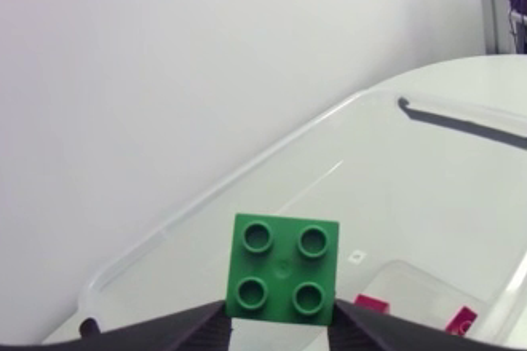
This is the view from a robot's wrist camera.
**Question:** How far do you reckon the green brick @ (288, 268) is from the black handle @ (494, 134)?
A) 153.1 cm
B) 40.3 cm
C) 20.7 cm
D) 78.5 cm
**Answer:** C)

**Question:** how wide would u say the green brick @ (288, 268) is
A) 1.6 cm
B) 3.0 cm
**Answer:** B)

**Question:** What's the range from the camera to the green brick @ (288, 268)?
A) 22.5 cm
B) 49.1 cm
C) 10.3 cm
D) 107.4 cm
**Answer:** C)

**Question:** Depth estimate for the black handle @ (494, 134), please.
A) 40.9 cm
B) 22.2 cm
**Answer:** B)

